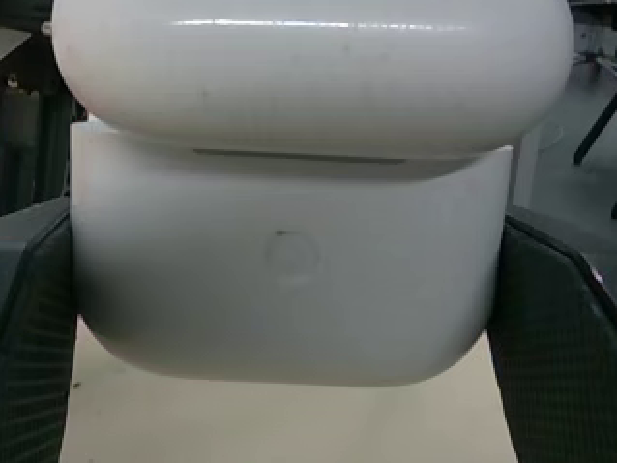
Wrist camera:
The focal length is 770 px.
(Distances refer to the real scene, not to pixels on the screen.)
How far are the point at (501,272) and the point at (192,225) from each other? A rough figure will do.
Estimated: 4 cm.

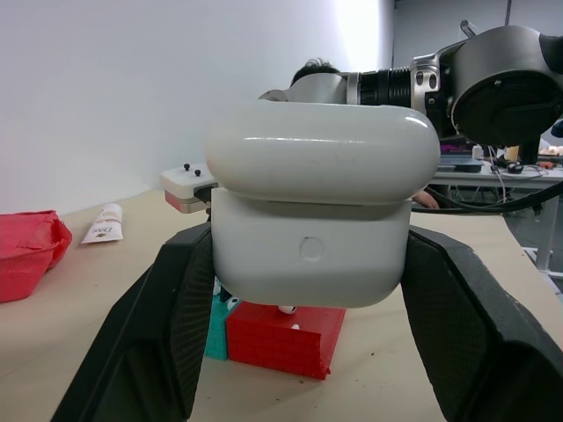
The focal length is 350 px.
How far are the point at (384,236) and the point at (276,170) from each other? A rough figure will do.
Estimated: 3 cm.

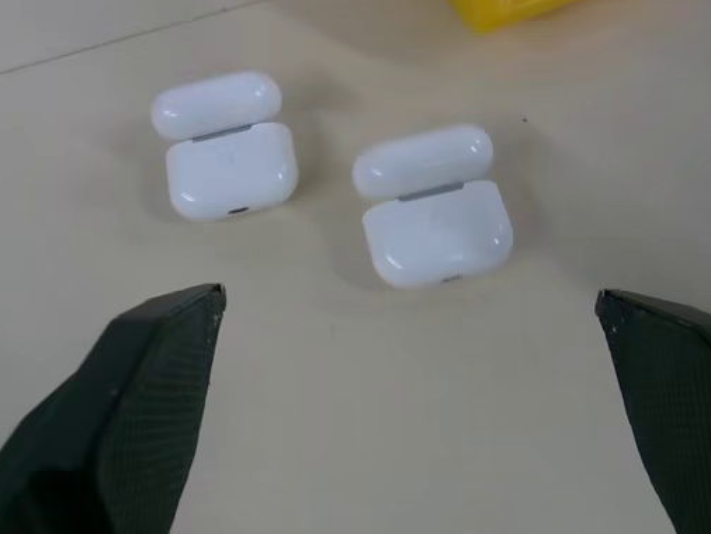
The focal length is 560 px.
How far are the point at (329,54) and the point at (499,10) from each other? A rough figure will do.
Estimated: 8 cm.

